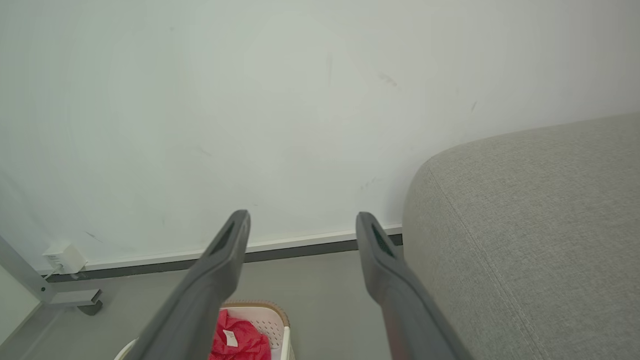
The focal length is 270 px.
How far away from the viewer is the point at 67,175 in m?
0.661

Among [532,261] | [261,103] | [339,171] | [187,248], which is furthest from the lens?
[187,248]

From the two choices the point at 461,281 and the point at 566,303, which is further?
the point at 461,281

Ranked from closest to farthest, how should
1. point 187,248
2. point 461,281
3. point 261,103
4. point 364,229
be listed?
point 364,229
point 461,281
point 261,103
point 187,248

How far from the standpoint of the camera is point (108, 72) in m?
0.537

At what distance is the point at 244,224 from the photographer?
97 millimetres

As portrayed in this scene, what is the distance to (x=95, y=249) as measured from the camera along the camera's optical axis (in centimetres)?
79.7

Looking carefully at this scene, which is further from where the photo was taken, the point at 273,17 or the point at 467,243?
the point at 273,17

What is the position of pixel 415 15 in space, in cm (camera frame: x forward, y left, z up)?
(48.0, -16.0, 27.9)

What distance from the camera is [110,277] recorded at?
844 mm

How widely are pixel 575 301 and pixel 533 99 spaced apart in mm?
472

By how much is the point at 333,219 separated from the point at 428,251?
36.3 centimetres

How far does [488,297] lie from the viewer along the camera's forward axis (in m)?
0.247

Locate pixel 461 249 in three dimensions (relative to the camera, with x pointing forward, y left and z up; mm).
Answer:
(302, -158, -77)

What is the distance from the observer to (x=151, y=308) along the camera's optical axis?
0.699 metres

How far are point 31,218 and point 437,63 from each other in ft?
3.808

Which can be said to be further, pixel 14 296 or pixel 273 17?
pixel 14 296

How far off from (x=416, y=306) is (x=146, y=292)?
941 mm

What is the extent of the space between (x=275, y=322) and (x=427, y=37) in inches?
22.88

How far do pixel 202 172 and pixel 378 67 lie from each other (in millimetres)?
455

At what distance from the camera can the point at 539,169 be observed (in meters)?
0.325

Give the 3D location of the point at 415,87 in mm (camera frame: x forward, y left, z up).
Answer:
(538, -182, 176)

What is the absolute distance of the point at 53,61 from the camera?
0.526 m
